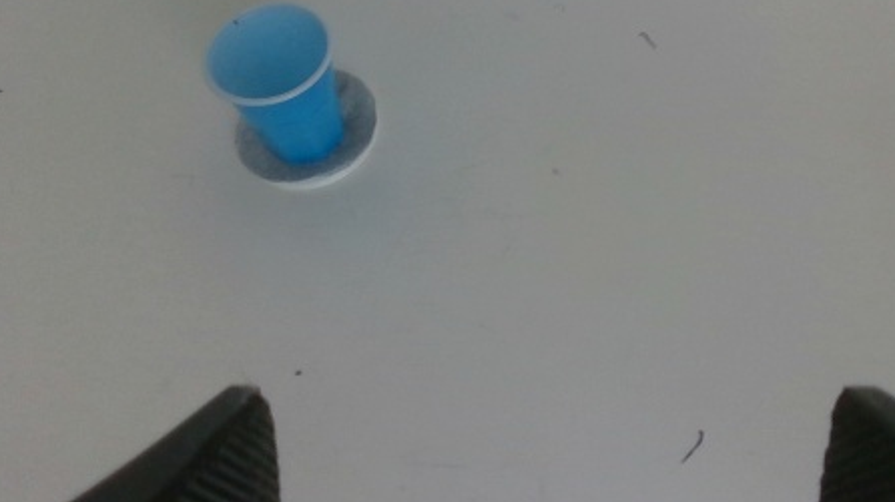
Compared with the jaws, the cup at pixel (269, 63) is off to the left.
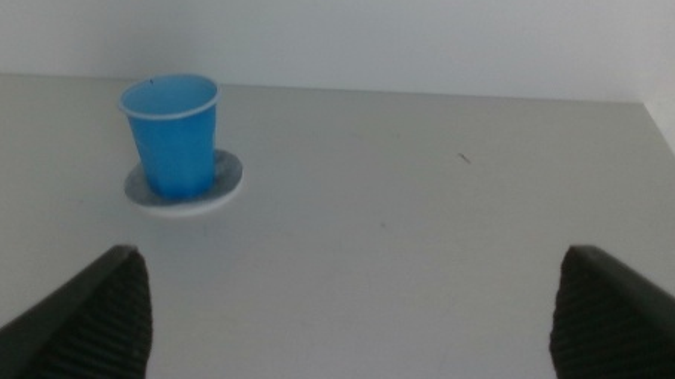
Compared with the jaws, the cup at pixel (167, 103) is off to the left.
